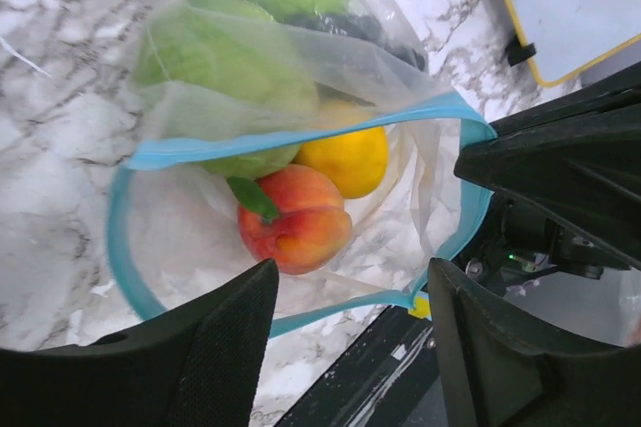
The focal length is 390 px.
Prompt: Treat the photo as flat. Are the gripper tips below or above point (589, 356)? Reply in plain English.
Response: The gripper tips appear above point (589, 356) in the photo.

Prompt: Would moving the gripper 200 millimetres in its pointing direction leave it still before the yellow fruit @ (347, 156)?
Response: No.

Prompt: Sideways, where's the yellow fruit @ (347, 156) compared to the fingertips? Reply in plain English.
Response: Close to 8 millimetres left.

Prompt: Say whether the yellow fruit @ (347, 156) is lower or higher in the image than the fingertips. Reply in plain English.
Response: In the image, the yellow fruit @ (347, 156) appears higher than the fingertips.

